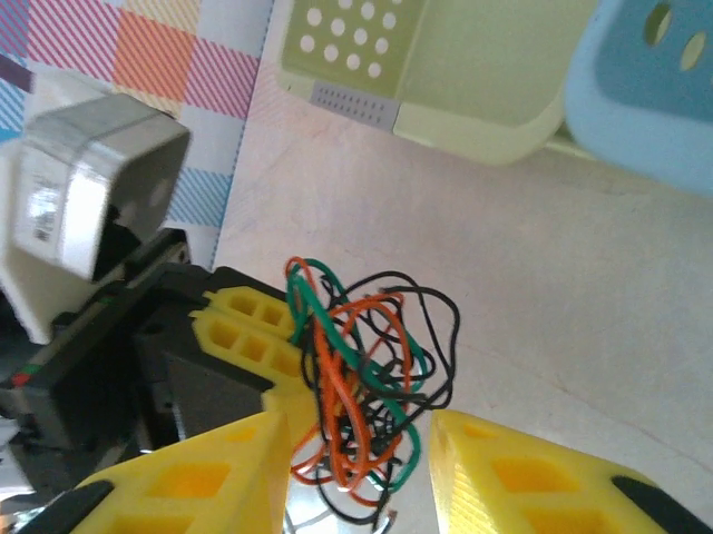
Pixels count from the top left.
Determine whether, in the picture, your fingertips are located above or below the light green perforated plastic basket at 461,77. In the picture, the fingertips are below the light green perforated plastic basket at 461,77.
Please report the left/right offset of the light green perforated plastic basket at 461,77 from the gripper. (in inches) I need to move sideways to line up with the light green perforated plastic basket at 461,77, and the move is 2.3 in to the right.
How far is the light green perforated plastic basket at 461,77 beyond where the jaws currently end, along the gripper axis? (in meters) Along the gripper's pointing direction, the light green perforated plastic basket at 461,77 lies ahead of the fingertips by 0.196 m.
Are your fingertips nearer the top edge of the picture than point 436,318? No.
